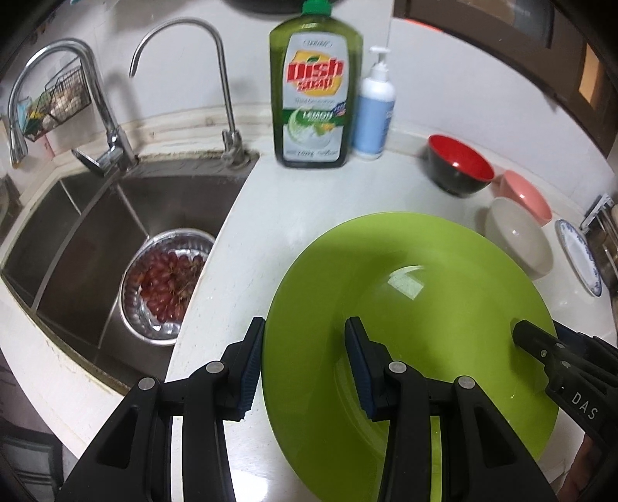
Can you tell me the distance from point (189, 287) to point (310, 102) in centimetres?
32.4

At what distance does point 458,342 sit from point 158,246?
1.619 feet

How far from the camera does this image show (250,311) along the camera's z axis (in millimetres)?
199

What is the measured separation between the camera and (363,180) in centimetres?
30.8

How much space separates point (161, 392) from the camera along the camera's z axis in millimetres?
63

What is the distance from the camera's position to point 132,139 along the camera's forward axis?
38.1cm

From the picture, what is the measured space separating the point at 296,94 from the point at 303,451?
301 mm

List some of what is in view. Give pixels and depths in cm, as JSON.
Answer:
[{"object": "green plate", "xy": [409, 309], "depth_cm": 13.5}]

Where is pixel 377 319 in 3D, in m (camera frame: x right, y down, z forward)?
(0.041, 0.033, 0.130)

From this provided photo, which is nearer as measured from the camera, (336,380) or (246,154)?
(336,380)

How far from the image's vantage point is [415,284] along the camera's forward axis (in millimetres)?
143

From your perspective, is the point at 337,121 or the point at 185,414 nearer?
the point at 185,414

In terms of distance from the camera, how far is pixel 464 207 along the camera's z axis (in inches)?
11.50

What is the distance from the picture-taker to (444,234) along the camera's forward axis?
0.151 meters

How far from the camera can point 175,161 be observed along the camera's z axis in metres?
0.361

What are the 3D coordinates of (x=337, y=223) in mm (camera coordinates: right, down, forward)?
(35, -42, 259)

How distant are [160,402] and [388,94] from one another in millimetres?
364

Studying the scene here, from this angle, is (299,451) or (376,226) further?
(376,226)
